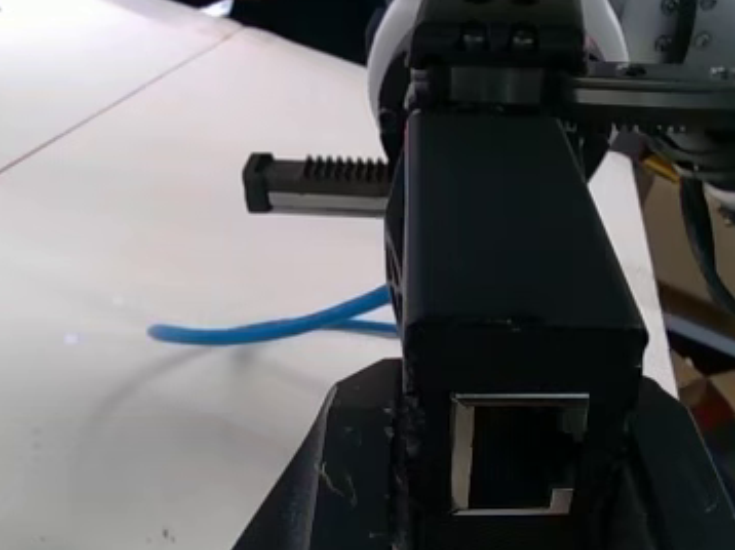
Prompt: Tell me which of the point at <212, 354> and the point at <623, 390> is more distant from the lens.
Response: the point at <212, 354>

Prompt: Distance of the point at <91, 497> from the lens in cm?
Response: 25.5 centimeters

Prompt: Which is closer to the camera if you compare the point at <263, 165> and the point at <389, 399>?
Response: the point at <389, 399>

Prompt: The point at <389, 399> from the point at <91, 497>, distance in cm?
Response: 20.3 centimeters

